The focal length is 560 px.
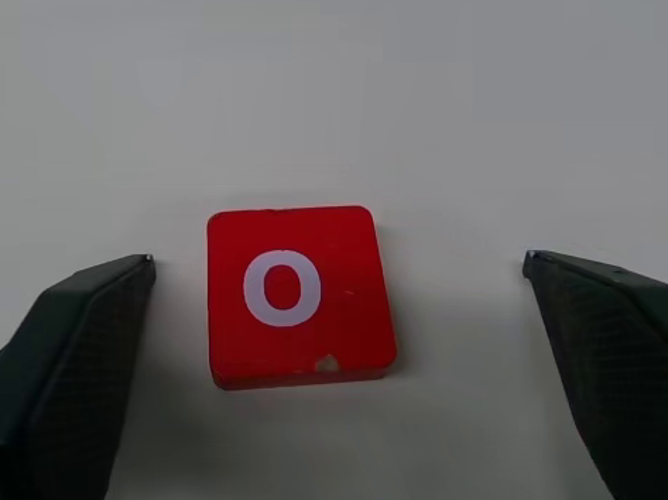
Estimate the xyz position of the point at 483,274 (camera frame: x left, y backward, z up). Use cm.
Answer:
(-2.8, -10.9, -0.5)

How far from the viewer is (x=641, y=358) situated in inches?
2.87

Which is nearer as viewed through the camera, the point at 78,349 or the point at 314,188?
the point at 78,349

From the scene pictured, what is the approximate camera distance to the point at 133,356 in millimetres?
82

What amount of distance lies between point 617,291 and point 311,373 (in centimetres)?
4.5

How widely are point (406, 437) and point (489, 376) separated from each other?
19mm

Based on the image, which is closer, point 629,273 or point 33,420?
point 33,420

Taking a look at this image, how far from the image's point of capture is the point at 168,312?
0.333 feet

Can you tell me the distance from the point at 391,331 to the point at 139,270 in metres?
0.042

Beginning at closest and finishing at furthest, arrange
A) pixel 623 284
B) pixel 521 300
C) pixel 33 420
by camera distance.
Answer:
pixel 33 420
pixel 623 284
pixel 521 300

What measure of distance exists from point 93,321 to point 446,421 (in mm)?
60

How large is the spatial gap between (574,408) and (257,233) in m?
0.057

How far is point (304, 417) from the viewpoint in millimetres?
97

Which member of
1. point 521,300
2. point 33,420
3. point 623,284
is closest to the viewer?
point 33,420

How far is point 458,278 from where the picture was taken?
109 millimetres

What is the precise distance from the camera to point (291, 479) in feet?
0.300

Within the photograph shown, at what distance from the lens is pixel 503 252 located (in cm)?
11.2

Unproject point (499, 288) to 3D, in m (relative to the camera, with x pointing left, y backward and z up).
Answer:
(-0.031, -0.109, -0.007)

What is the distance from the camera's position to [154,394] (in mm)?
95

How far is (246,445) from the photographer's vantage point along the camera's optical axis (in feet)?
0.306

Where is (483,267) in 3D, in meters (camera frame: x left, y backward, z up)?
(-0.028, -0.110, -0.003)

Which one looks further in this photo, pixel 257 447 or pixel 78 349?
pixel 257 447

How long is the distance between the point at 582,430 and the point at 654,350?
22 mm
